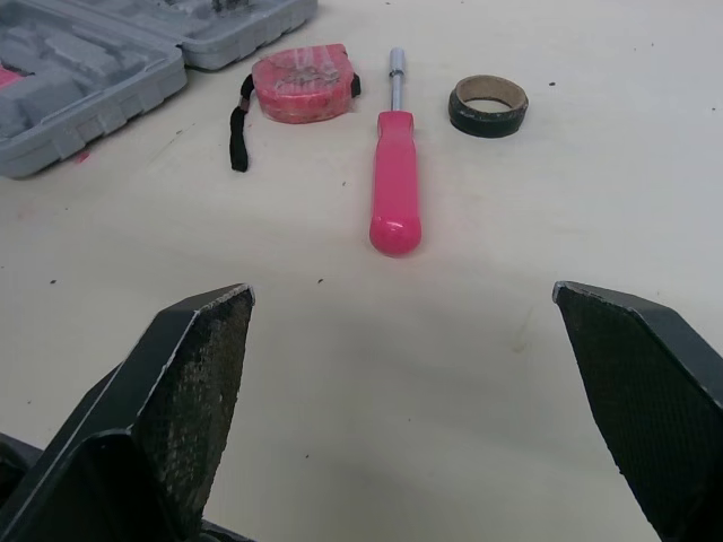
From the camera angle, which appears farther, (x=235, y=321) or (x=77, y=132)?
(x=77, y=132)

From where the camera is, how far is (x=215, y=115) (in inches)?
10.78

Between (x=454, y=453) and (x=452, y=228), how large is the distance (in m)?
0.103

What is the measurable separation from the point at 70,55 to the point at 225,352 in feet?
0.967

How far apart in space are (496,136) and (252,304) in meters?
0.196

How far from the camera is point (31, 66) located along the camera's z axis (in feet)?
0.959

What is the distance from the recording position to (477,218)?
0.205 m

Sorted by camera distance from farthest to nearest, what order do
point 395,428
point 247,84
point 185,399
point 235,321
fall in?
point 247,84
point 395,428
point 235,321
point 185,399

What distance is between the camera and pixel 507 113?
9.61 inches

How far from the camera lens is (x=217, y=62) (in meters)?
0.298

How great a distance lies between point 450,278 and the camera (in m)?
0.182

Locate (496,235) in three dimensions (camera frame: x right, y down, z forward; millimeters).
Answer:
(60, -17, 198)

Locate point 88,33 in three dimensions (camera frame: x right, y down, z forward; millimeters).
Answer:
(-187, -165, 302)

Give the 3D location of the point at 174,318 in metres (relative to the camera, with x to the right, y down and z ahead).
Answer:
(-0.030, 0.007, 0.071)

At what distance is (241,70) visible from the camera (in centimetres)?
31.4

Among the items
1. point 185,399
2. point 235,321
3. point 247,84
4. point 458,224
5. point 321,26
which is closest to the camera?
point 185,399

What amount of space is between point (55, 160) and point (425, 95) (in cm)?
21.9

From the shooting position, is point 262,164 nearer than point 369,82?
Yes

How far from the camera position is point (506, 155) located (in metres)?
0.239

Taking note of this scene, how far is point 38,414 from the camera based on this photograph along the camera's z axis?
0.149m

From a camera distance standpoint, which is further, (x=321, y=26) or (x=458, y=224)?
(x=321, y=26)

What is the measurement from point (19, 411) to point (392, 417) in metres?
0.127

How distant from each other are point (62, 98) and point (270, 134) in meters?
0.127
